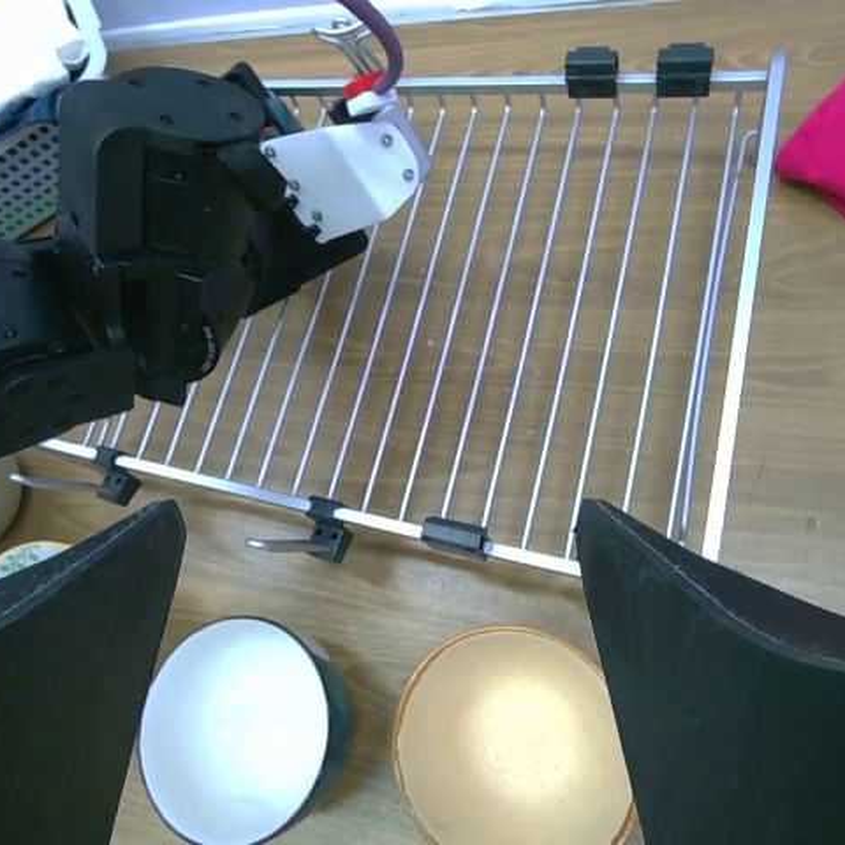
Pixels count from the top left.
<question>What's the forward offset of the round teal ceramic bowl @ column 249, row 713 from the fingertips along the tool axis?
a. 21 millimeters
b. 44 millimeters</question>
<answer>b</answer>
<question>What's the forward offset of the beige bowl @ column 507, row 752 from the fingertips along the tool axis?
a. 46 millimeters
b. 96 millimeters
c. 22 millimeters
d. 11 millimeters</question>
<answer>c</answer>
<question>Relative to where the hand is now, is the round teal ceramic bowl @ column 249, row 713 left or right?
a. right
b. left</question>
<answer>b</answer>
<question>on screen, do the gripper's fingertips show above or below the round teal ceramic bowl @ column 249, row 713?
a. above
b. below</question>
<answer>a</answer>
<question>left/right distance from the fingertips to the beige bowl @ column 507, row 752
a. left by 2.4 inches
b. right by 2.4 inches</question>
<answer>b</answer>
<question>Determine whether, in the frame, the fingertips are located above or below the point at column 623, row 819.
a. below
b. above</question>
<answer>b</answer>
